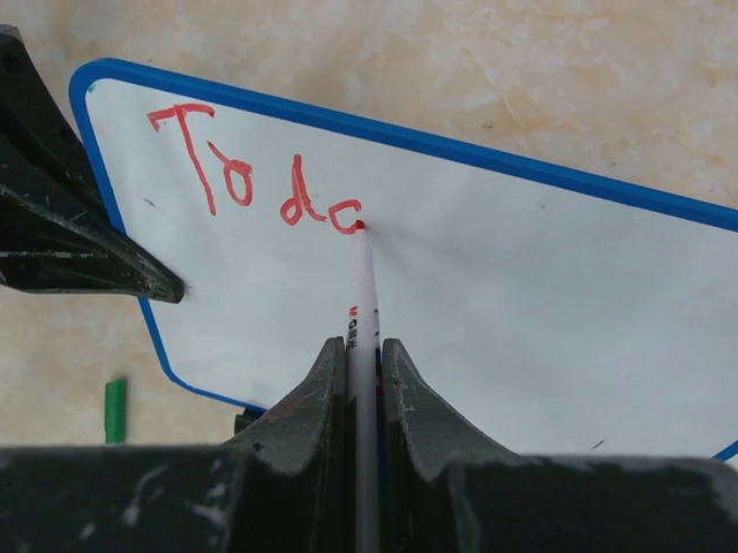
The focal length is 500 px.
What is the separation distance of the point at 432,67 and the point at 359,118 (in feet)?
0.679

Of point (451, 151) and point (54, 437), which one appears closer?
point (451, 151)

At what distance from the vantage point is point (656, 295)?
17.1 cm

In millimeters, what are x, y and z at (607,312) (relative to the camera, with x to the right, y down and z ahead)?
(89, 14, 183)

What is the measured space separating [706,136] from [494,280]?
238 millimetres

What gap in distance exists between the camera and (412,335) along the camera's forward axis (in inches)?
8.78

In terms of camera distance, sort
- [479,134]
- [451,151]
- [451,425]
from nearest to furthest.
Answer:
1. [451,425]
2. [451,151]
3. [479,134]

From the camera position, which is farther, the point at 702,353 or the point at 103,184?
the point at 103,184

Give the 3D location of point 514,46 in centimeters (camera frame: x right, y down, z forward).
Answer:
(10.0, -15.7, 33.6)

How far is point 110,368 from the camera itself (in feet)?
1.126

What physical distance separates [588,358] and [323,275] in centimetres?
11.6

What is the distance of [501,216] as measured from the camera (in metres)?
0.166

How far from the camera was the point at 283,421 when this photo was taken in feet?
0.269

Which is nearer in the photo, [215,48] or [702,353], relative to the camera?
[702,353]

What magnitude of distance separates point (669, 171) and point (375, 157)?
0.251m

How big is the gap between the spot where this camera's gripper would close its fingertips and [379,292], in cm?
6.1

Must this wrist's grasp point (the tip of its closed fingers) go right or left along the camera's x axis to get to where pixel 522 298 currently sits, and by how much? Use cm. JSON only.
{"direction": "right", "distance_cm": 5.9}

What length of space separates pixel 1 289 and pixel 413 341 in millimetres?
309

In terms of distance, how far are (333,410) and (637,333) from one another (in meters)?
0.147

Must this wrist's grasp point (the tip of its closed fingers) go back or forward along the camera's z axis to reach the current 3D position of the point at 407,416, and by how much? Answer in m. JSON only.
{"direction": "back", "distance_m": 0.064}

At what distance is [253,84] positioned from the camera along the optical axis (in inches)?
13.79

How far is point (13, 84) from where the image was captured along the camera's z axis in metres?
0.197

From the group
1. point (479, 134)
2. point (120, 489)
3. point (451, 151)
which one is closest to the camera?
point (120, 489)

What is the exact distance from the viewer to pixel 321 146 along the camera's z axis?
0.167 m

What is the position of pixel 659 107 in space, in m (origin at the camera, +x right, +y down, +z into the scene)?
(0.193, -0.112, 0.324)

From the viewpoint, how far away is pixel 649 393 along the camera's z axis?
0.208 m

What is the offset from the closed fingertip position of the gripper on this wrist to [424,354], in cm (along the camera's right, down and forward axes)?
(2.6, 1.4, 8.1)
